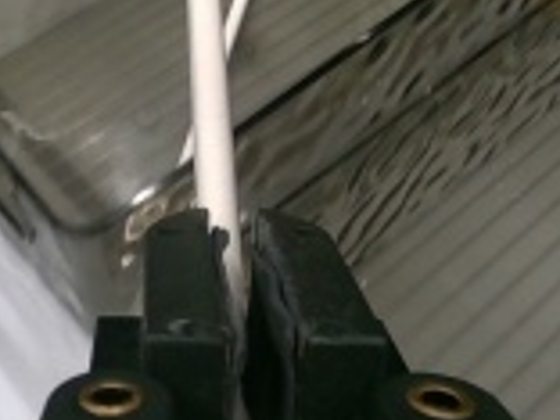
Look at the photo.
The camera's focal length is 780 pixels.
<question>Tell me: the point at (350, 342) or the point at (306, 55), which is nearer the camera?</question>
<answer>The point at (350, 342)</answer>
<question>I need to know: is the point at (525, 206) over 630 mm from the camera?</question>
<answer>No</answer>
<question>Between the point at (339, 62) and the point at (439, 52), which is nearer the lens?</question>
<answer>The point at (339, 62)</answer>
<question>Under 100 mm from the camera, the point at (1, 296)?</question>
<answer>No</answer>
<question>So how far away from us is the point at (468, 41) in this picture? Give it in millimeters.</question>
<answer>292 mm</answer>
